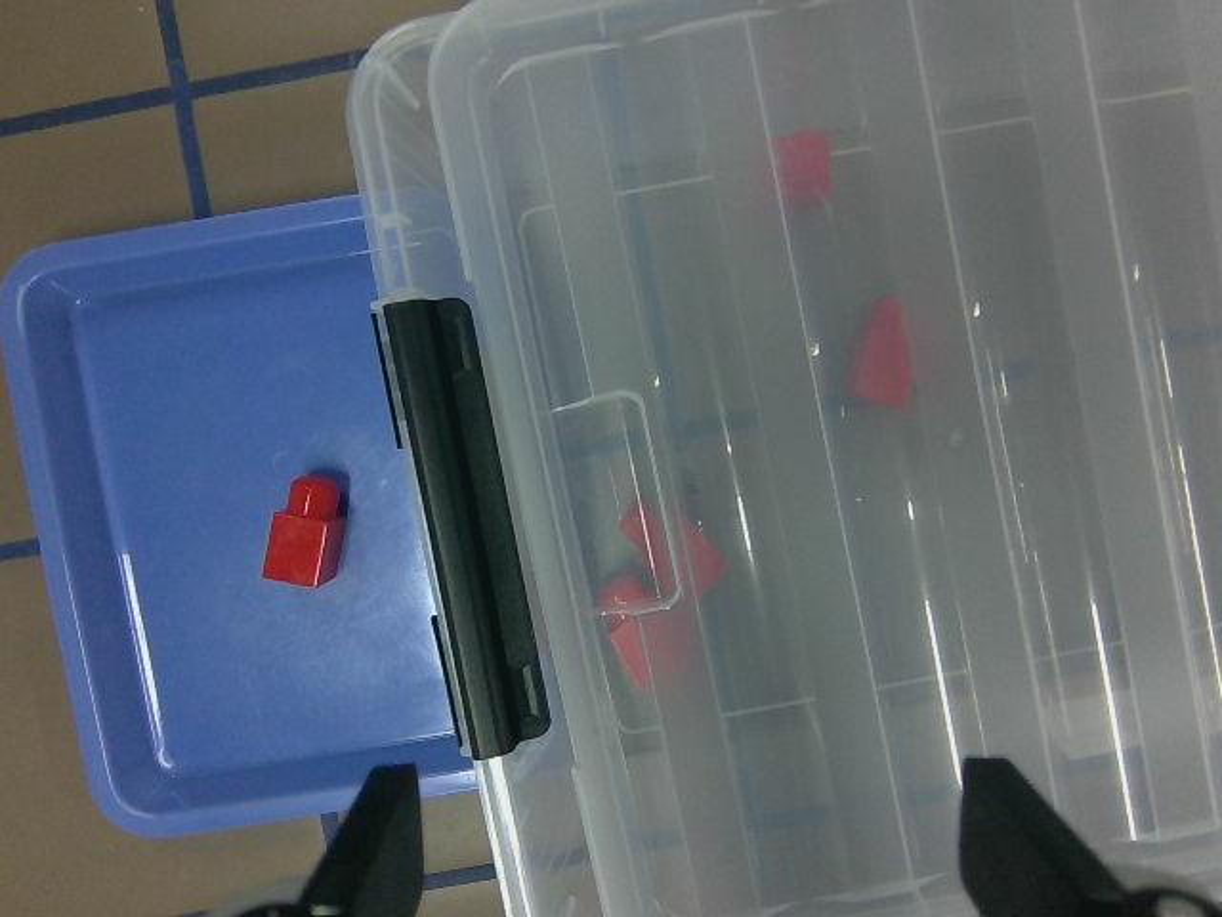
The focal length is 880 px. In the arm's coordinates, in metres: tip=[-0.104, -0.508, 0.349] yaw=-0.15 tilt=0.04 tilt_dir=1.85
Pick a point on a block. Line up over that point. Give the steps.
Block: pixel (306, 537)
Where the gripper would land: (649, 520)
Offset right in the picture ~ -0.187 m
Offset up in the picture ~ -0.004 m
Picture right, in the arm's axes = (cos(yaw), sin(yaw)) = (cos(-0.15), sin(-0.15)) = (0.989, -0.149)
Picture up, in the arm's axes = (-sin(yaw), cos(yaw)) = (0.149, 0.989)
Move = offset right * picture right + offset up * picture up = -0.187 * (0.989, -0.149) + (-0.004) * (0.149, 0.989) = (-0.186, 0.024) m
Goal = tip + move = (-0.104, -0.508) + (-0.186, 0.024) = (-0.290, -0.484) m
Distance to move = sqrt((-0.186)**2 + 0.024**2) = 0.188 m
Already lined up (within 0.02 m)? 0.188 >= 0.02, so no
